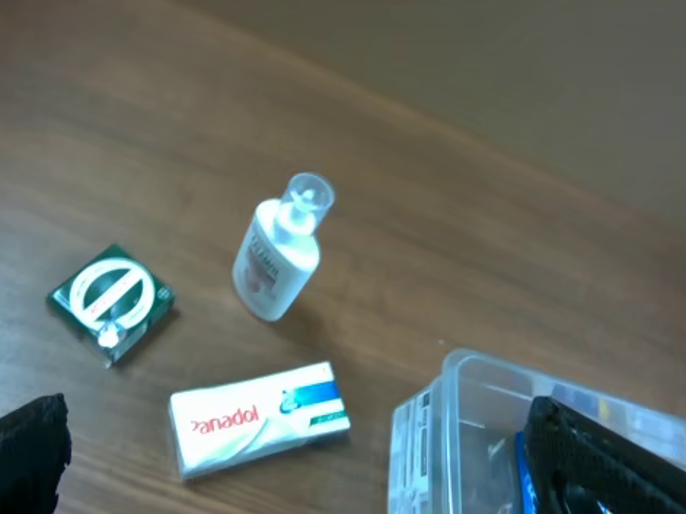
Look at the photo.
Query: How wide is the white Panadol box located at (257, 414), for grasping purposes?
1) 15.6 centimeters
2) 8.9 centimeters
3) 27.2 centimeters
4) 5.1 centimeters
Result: 4
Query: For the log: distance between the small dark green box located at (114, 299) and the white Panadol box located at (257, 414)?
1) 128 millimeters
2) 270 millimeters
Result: 1
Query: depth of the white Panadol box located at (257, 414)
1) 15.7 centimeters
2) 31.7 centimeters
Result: 2
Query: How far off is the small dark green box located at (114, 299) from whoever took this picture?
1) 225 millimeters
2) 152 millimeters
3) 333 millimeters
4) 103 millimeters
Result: 3
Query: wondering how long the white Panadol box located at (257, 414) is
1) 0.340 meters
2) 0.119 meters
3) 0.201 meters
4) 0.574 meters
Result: 2
